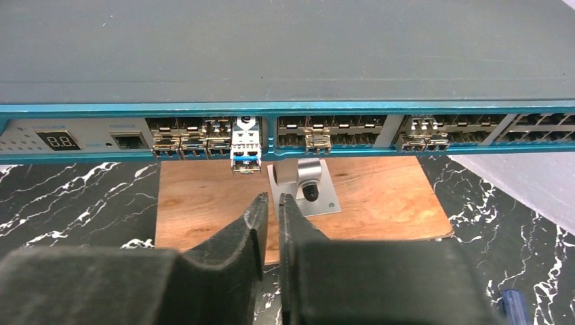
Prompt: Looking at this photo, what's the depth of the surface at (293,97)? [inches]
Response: 5.7

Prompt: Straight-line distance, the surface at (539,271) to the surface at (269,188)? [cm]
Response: 42.3

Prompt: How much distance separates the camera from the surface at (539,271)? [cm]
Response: 43.4

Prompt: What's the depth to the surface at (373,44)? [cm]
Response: 17.6

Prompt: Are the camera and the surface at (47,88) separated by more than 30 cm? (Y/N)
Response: N

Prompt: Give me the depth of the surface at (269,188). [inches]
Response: 18.1

